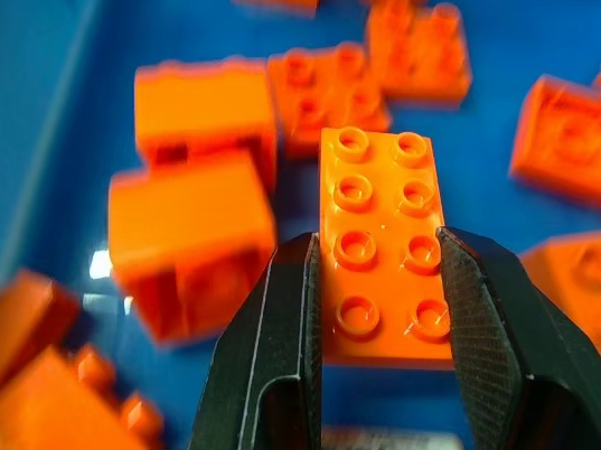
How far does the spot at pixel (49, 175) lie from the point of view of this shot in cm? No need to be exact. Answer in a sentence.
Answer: The depth at the spot at pixel (49, 175) is 12 centimeters.
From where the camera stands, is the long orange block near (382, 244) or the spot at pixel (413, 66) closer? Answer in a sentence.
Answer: Looking at the long orange block near (382, 244) and the spot at pixel (413, 66), what sits nearer the lens is the long orange block near (382, 244).
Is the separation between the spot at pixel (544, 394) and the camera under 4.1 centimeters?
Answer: no
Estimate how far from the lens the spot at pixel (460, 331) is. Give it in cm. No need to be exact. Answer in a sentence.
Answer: The distance from the camera to the spot at pixel (460, 331) is 8 centimeters.
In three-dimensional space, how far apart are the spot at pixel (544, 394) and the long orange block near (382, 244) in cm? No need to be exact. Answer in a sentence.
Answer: The direct distance between the spot at pixel (544, 394) and the long orange block near (382, 244) works out to 5 centimeters.
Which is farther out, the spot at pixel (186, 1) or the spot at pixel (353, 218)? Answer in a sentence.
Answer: Of the two, the spot at pixel (186, 1) and the spot at pixel (353, 218), the farther is the spot at pixel (186, 1).
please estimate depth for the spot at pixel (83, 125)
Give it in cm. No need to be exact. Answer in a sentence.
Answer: Judging by eye, the spot at pixel (83, 125) is 13 centimeters from the camera.
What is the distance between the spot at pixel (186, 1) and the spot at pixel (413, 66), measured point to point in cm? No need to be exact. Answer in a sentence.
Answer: The direct distance between the spot at pixel (186, 1) and the spot at pixel (413, 66) works out to 9 centimeters.
